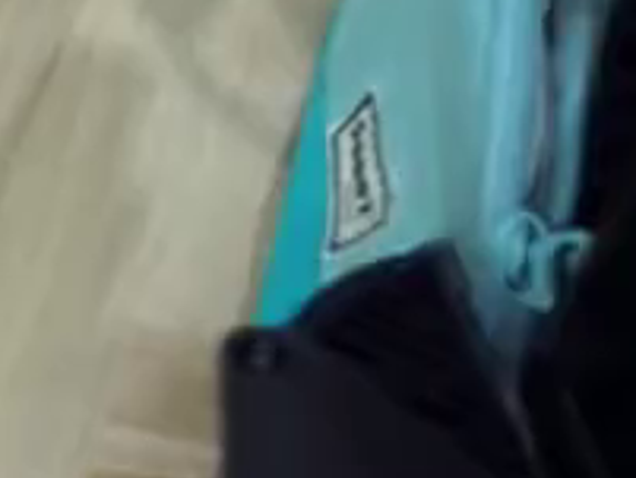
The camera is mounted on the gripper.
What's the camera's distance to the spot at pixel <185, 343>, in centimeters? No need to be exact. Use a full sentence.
The spot at pixel <185, 343> lies at roughly 28 cm from the camera.

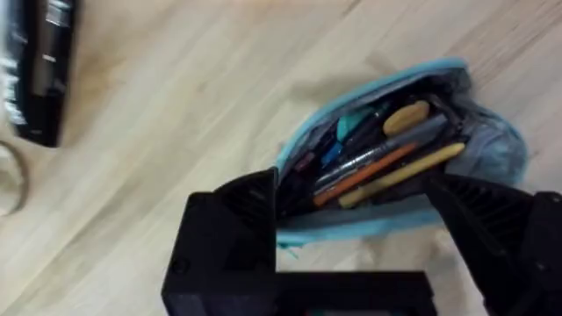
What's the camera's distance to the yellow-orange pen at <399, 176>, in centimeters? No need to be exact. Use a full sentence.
The yellow-orange pen at <399, 176> lies at roughly 28 cm from the camera.

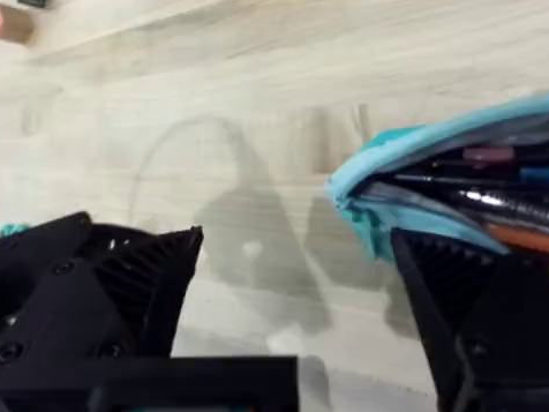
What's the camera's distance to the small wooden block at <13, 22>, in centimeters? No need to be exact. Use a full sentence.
The small wooden block at <13, 22> lies at roughly 50 cm from the camera.

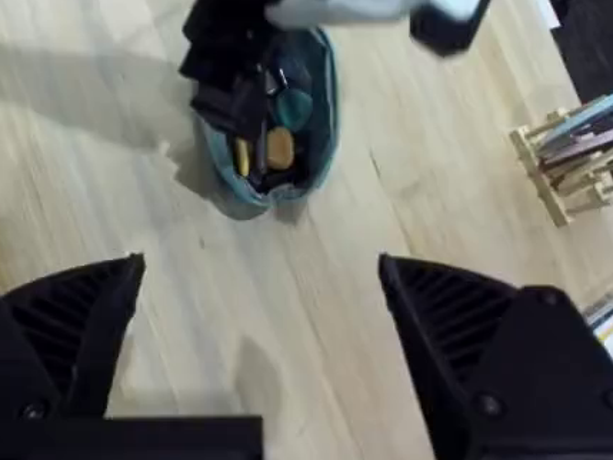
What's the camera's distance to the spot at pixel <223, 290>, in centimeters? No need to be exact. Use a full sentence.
The spot at pixel <223, 290> lies at roughly 50 cm from the camera.

